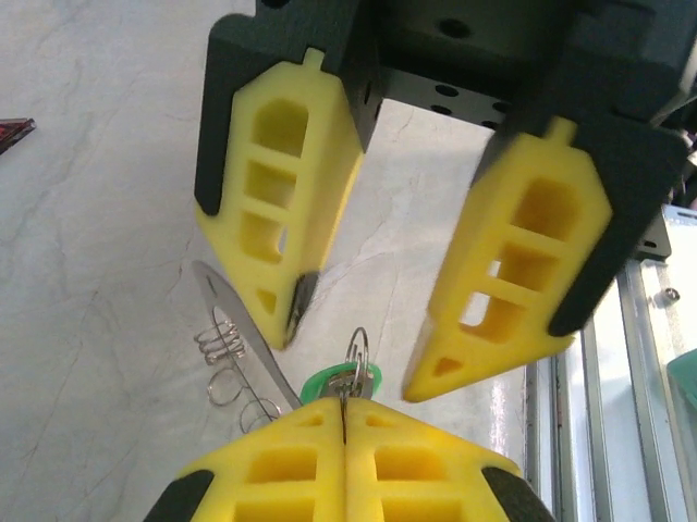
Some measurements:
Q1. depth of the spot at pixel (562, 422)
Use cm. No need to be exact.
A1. 25 centimetres

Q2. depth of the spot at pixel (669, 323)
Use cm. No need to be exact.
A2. 29 centimetres

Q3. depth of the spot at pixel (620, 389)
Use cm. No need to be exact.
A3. 26 centimetres

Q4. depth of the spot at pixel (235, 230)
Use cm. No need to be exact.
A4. 9 centimetres

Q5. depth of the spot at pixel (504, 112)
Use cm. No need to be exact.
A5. 11 centimetres

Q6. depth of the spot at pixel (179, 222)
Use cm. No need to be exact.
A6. 32 centimetres

